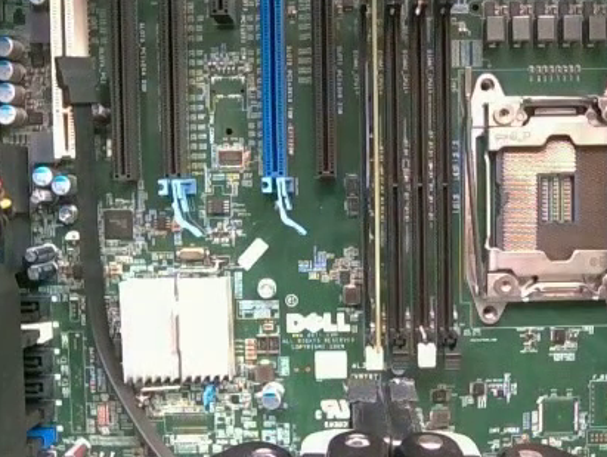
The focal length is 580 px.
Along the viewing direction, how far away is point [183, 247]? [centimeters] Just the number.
24.5

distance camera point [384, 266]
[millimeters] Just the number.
237

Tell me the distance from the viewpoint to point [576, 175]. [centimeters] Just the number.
22.9

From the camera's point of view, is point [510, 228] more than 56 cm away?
no

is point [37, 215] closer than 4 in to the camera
no

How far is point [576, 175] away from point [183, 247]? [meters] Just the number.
0.164

